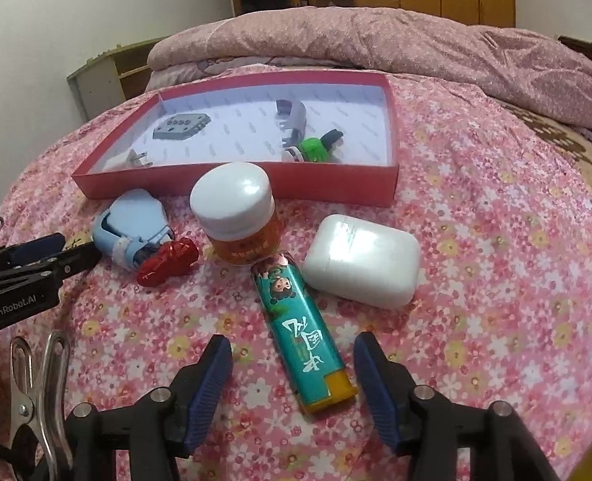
Prompt: I'm trying to figure out if the lighter at (303,333) or the spot at pixel (85,221) is closer to the camera. Which? Answer in a sentence.
Response: In the comparison between the lighter at (303,333) and the spot at pixel (85,221), the closer to the camera is the lighter at (303,333).

Prompt: Which is nearest the camera out of the spot at pixel (376,240) and the spot at pixel (221,399)? Answer in a sentence.
Response: In the comparison between the spot at pixel (376,240) and the spot at pixel (221,399), the closer to the camera is the spot at pixel (221,399).

Prompt: How far off is the spot at pixel (253,453) from whoever took this picture, in inches? Answer in a sentence.
Response: In camera coordinates, the spot at pixel (253,453) has a depth of 3.6 in.

Prompt: Say which is nearer to the lens: the spot at pixel (507,230) or the spot at pixel (425,99). Answer in a sentence.
Response: Between the spot at pixel (507,230) and the spot at pixel (425,99), the lens is nearest to the spot at pixel (507,230).

Prompt: How far is the spot at pixel (185,212) from me, looking through this camera, in inches? Answer in a sentence.
Response: Measured from the camera, the spot at pixel (185,212) is 7.4 in away.

